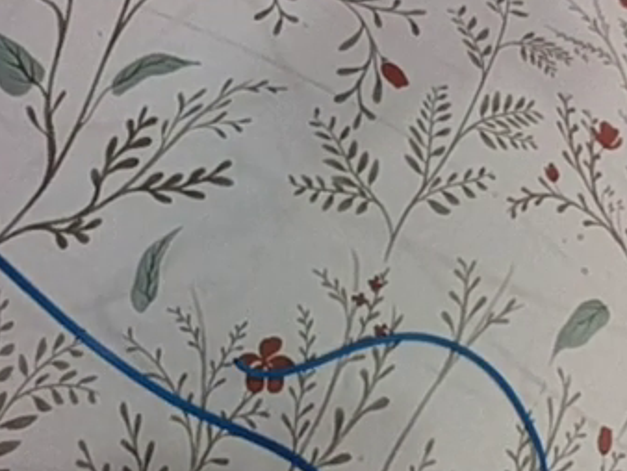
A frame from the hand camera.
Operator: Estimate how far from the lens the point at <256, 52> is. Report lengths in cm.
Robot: 19.5
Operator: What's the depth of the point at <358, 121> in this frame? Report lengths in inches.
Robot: 7.5
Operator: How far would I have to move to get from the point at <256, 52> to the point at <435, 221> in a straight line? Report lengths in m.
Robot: 0.077
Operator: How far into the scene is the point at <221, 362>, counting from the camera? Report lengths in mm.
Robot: 157
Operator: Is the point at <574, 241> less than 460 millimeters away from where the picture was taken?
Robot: yep
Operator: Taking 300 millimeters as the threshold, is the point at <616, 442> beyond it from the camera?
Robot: nope
